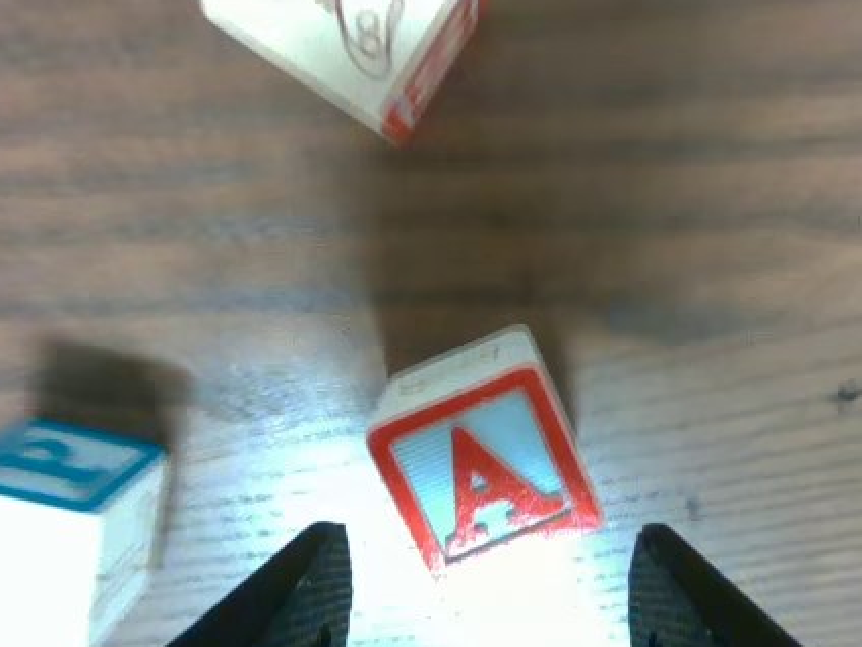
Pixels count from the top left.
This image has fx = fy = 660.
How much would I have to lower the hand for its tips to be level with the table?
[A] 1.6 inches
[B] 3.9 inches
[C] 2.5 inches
[A]
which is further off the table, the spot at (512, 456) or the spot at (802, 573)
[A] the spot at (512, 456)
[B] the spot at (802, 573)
[A]
